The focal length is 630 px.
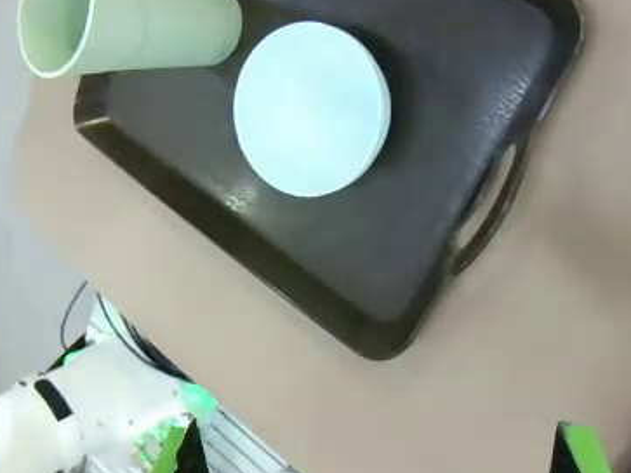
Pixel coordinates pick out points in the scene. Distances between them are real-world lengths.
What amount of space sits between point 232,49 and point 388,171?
0.179 m

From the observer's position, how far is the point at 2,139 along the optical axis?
2.063m

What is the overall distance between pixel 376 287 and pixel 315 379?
0.119 metres

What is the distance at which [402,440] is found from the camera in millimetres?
505

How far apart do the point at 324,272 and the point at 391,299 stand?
6.5 centimetres

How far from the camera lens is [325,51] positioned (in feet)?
1.421

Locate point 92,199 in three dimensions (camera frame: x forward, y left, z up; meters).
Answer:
(0.688, 0.252, 0.044)

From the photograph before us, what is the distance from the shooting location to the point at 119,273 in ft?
2.288

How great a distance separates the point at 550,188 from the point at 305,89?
185 millimetres

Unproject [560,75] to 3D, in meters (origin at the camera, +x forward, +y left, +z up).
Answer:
(0.368, -0.152, 0.102)

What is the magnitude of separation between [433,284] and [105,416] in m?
0.530

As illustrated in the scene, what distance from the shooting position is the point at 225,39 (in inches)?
19.80

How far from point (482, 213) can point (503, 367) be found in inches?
4.45

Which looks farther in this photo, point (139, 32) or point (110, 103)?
point (110, 103)

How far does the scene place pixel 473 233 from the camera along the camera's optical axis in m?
0.430

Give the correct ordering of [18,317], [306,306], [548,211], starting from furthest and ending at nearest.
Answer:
[18,317] > [306,306] > [548,211]

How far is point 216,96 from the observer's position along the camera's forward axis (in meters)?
0.552

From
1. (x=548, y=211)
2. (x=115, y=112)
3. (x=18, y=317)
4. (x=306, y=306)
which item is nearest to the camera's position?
(x=548, y=211)

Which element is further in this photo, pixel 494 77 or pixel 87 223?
pixel 87 223

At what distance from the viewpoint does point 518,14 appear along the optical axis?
0.378 m

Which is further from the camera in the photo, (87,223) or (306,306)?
(87,223)

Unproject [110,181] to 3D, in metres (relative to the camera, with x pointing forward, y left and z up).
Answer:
(0.666, 0.224, 0.061)

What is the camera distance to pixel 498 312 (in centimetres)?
42.8
